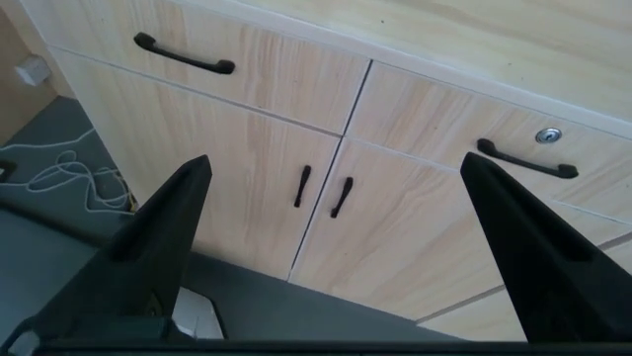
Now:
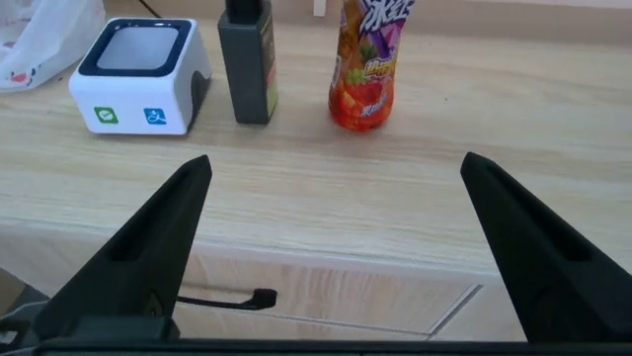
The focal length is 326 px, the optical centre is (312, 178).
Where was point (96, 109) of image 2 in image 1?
out of view
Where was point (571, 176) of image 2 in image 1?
[460, 19]
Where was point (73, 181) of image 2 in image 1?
out of view
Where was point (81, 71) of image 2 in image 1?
out of view
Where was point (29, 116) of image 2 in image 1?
out of view
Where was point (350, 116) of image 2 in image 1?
out of view
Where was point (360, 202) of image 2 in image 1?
out of view
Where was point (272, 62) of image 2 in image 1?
out of view
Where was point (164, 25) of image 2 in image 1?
out of view
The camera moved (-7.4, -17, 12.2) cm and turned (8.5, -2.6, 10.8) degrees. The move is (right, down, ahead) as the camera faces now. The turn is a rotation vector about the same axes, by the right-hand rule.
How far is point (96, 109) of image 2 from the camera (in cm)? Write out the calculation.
Same point in image 1: out of view, so can't triangulate
Depth ≈ 29.8 cm
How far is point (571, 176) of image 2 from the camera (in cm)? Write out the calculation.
Same point in image 1: (460, 19)
Lens distortion: small
Corrected for the turn = (460, 19) rotated by (-8.5, 2.6, -10.8) degrees = (441, 48)
Shift in x = 441 − 571 = -130 px
Pixels from centre = 441 − 312 = 129 px
Depth = (focal length × move right − pixels from centre × move ahead) ÷ shift = (326 × (-7.4) − 129 × 12.2) ÷ (-130) = (-2412.4 − 1573.8) ÷ (-130) = -3986.2 ÷ (-130) = 30.7 cm
